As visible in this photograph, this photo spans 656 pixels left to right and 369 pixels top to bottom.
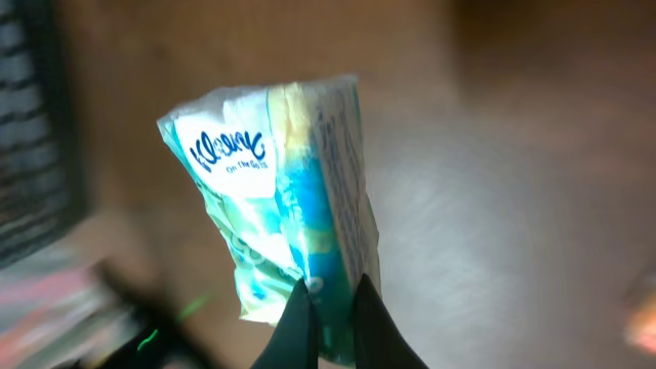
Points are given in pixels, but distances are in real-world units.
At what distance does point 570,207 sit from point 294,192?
15.2cm

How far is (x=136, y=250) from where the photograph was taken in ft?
1.575

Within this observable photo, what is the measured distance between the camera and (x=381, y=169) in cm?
21.1

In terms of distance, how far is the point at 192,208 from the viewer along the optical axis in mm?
354

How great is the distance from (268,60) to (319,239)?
0.189m

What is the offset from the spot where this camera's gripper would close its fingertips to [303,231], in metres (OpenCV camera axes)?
(-0.005, -0.024, -0.018)

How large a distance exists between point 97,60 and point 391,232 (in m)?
0.369

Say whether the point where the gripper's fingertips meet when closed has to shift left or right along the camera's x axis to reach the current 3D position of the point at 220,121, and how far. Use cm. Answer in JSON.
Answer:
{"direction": "left", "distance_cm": 2.4}

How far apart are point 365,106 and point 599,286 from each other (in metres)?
0.154

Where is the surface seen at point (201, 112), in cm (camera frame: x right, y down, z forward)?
(-3.0, -1.7, 8.0)

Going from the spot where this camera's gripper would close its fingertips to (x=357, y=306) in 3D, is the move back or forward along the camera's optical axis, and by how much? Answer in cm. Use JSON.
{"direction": "back", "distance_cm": 2.2}

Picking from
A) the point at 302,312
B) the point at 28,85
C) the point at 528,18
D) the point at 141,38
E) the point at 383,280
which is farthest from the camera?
the point at 28,85

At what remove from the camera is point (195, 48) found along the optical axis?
0.271m

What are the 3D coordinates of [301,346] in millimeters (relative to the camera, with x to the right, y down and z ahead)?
(-4, 29, 59)

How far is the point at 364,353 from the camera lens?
0.061 m

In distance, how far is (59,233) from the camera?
47.2 cm

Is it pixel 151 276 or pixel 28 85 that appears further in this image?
pixel 151 276

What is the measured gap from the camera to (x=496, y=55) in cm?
15.6

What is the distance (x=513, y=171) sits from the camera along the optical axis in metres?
0.169

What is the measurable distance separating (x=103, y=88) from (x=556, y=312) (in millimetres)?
466

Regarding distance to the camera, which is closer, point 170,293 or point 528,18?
point 528,18

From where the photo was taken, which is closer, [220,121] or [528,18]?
[220,121]

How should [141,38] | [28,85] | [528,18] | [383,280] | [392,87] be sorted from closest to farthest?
[528,18], [392,87], [383,280], [141,38], [28,85]

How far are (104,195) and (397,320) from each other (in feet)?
1.479

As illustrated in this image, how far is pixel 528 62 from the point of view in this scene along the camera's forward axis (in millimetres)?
150

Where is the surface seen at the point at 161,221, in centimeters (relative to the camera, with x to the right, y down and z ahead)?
(-20.1, 4.8, 40.6)

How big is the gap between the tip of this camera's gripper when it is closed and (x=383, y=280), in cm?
15.5
